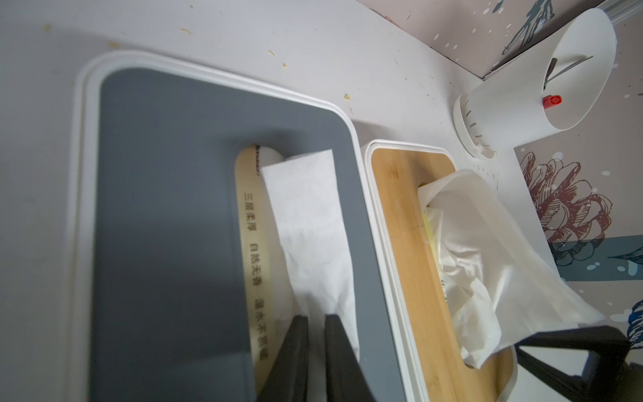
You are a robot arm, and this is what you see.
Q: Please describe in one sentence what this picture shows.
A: Two tissue boxes, one with a grey lid and one with a wood-look lid, stand on a pale surface near a white cylindrical container, with dark gripper parts visible at the edge of the view.
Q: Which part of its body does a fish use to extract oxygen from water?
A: Its gills
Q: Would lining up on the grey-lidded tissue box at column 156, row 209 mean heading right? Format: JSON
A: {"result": false}
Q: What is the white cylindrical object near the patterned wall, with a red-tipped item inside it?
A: A container, possibly a pen holder
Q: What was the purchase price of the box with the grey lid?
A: The photo cannot tell.
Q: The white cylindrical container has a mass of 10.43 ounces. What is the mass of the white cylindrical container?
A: The white cylindrical container has a mass of 10.43 ounces.
